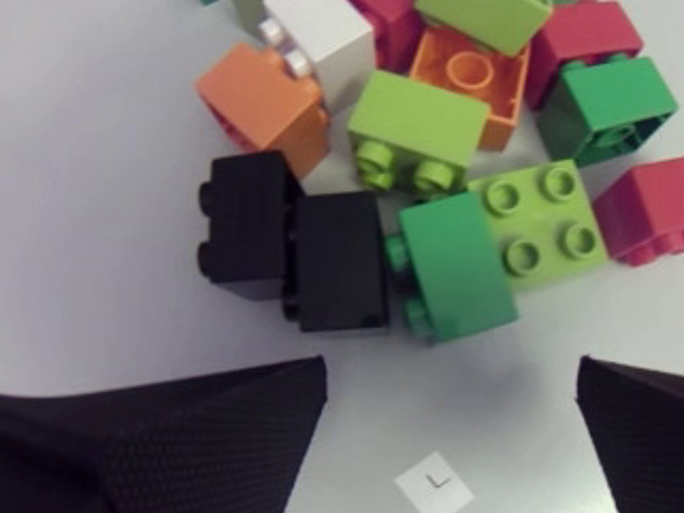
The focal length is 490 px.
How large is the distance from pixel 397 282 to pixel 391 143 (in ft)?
0.136

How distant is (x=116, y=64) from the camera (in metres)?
0.171

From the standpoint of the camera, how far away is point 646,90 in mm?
109

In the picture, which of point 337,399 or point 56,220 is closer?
point 337,399

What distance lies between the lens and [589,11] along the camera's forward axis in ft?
0.384

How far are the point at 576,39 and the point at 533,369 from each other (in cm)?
9.6

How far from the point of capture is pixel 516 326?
131 mm

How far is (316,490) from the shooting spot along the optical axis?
0.128m

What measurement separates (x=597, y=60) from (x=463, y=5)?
4.5 cm

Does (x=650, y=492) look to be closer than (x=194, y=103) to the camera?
Yes

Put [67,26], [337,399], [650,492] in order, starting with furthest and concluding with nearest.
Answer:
[67,26]
[337,399]
[650,492]

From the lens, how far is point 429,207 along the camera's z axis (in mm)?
109

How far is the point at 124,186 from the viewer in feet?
0.516

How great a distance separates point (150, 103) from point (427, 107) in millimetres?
107

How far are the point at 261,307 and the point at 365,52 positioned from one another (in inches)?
3.12

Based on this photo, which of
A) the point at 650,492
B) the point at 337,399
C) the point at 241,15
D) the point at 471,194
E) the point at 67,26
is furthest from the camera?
the point at 67,26

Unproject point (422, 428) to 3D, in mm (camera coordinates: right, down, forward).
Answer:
(21, 48, 128)

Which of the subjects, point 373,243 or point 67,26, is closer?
point 373,243

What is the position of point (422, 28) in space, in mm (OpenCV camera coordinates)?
(22, -69, 133)

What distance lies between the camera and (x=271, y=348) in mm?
139

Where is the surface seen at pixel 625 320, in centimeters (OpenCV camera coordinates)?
(8.4, 2.0, 12.6)

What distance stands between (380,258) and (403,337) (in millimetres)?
33

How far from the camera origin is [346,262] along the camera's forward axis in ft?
0.357
